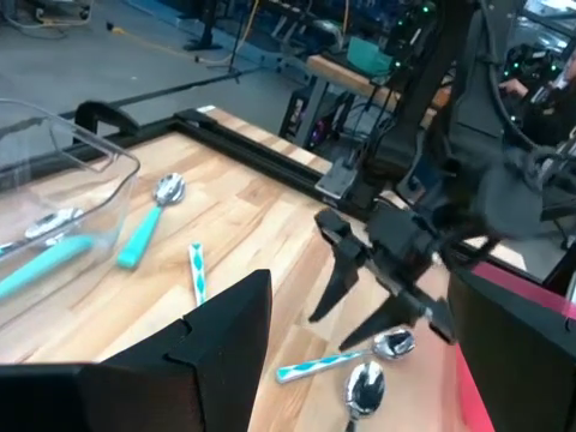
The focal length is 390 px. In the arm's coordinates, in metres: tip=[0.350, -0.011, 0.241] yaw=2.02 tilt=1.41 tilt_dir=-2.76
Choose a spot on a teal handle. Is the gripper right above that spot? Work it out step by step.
Teal handle: at (70, 247)
Going straight down, the gripper lands: below the image
Gap right in the image ≈ -0.193 m
Gap up in the image ≈ 0.237 m
Image right, in the arm's axes = (cos(yaw), sin(yaw)) = (cos(2.02), sin(2.02)) = (-0.434, 0.901)
Image up, in the arm's axes = (-sin(yaw), cos(yaw)) = (-0.901, -0.434)
Move = gap right · image right + gap up · image up = -0.193 · (-0.434, 0.901) + 0.237 · (-0.901, -0.434) = (-0.130, -0.277) m
Target = tip + move = (0.350, -0.011) + (-0.130, -0.277) = (0.220, -0.288) m
Length of the move = √((-0.130)² + (-0.277)²) = 0.306 m
Lined up (within 0.02 m)? 0.306 ≥ 0.02, so no
